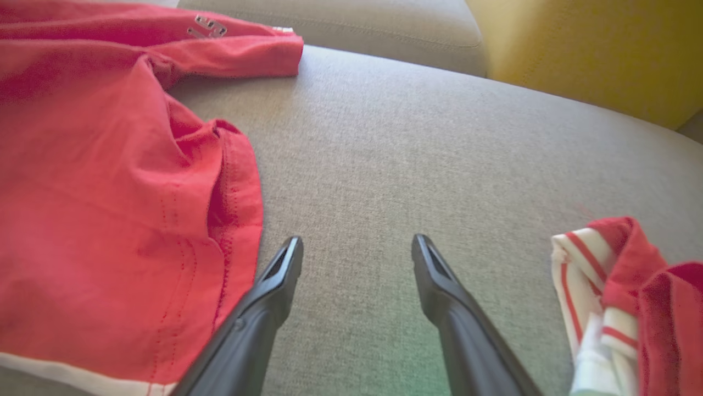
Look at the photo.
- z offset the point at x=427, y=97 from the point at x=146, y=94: 96 millimeters.
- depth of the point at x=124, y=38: 186 millimeters.
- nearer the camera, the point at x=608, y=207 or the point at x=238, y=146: The point at x=238, y=146.
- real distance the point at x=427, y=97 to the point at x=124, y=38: 233 millimeters.
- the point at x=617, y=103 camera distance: 399 millimeters.
